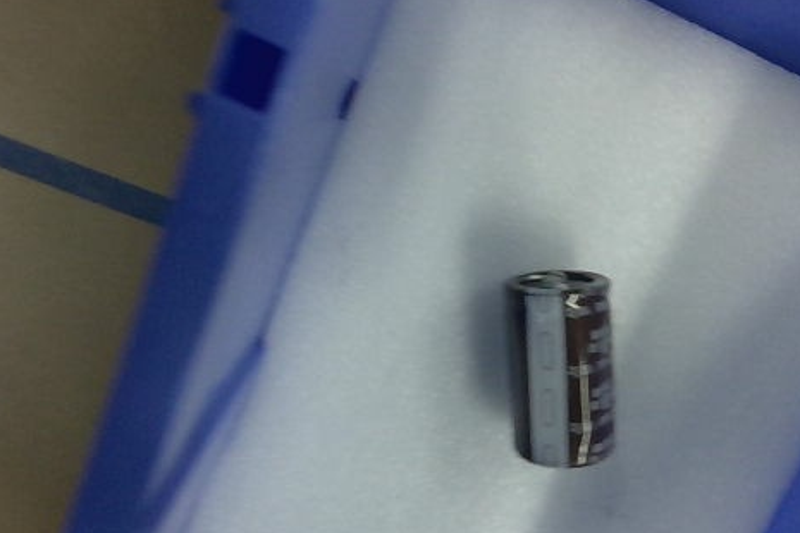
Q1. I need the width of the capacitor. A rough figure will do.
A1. 3 cm

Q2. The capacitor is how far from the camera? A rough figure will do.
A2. 23 cm

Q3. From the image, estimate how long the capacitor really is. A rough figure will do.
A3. 6 cm

